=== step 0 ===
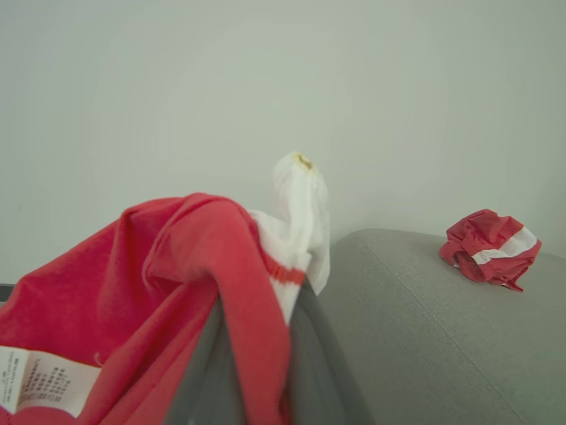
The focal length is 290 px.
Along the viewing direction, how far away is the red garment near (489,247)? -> Roughly 52.4 centimeters from the viewpoint.
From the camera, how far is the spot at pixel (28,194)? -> The depth is 47.9 centimeters.
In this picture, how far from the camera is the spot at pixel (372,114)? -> Somewhere near 58.6 centimeters.
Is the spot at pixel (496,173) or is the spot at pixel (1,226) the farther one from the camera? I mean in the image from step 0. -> The spot at pixel (496,173) is farther.
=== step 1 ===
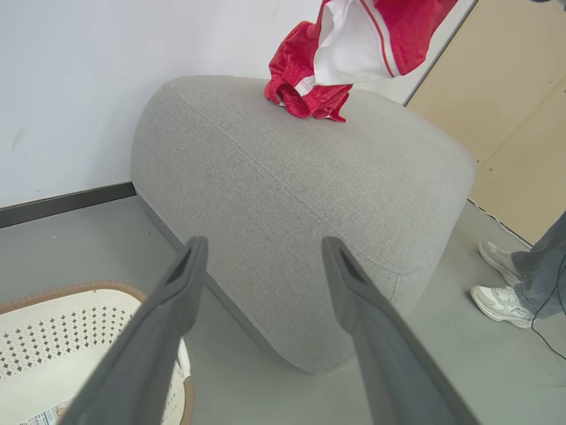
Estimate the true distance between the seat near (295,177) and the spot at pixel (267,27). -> Just about 44.0 centimeters.
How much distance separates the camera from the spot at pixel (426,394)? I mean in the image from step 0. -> 43.3 centimeters or so.
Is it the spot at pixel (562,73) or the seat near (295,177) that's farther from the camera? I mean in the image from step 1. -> The spot at pixel (562,73) is more distant.
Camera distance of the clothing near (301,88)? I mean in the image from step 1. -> 45.2 centimeters, roughly.
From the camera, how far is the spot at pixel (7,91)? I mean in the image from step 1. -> Around 37.6 centimeters.
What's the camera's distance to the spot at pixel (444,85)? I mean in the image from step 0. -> Depth: 59.1 centimeters.
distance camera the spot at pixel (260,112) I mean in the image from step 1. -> Its depth is about 46.4 centimeters.
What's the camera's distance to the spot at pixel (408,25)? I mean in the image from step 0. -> It's roughly 50.3 centimeters from the lens.
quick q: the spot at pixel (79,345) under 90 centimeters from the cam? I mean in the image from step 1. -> yes
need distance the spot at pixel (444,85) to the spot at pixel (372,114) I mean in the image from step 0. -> About 16.3 centimeters.
